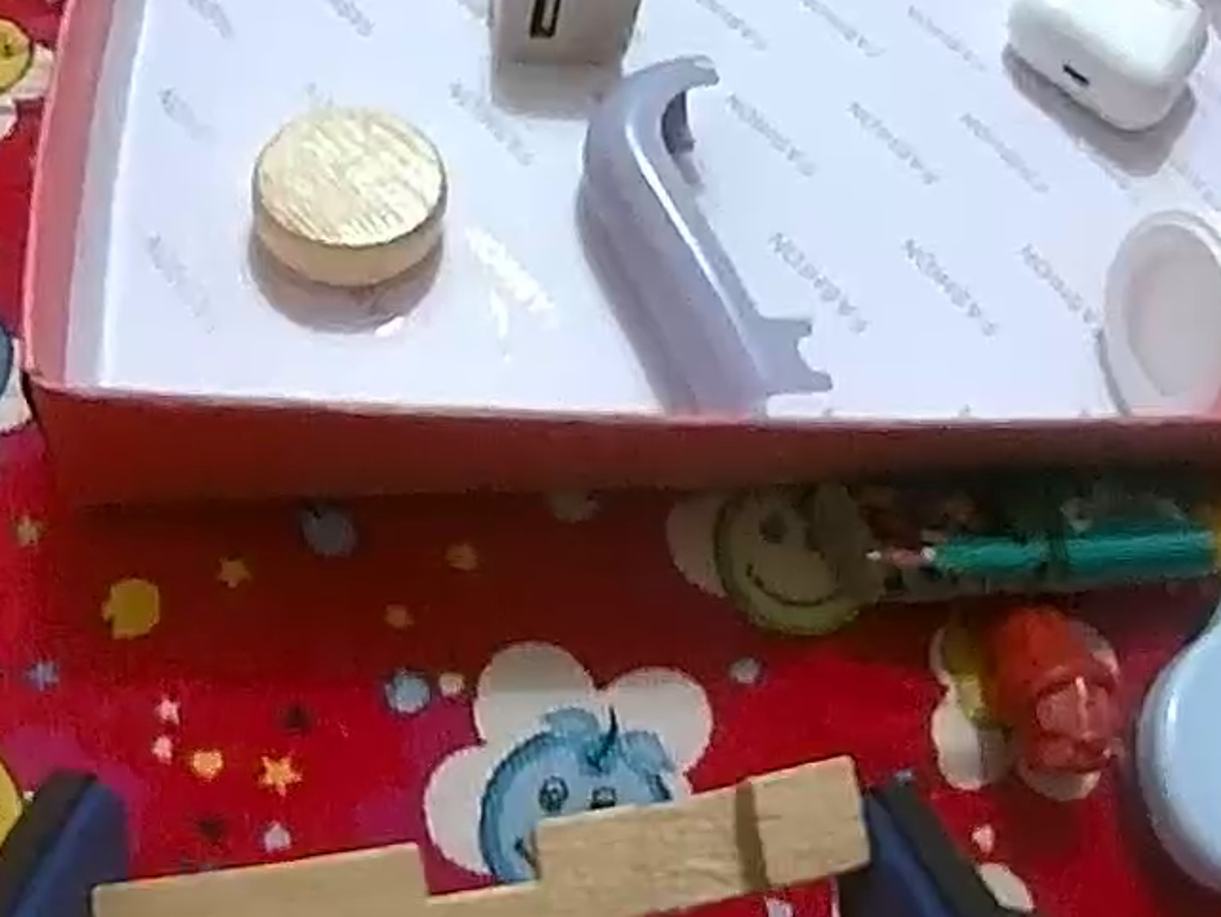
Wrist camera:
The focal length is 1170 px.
Query: Would nudging the camera rightward bring the round wooden disc at (348, 191) closer to the middle of the view?
Result: no
Query: If the round wooden disc at (348, 191) and the grey curved handle at (678, 231) were both pushed leftward across the camera's view, which of the round wooden disc at (348, 191) or the grey curved handle at (678, 231) would be in the lead?
Result: the round wooden disc
Query: To put the white earbud case at (1107, 29) at the image centre by turning the camera, should the camera turn right or left?
Result: right
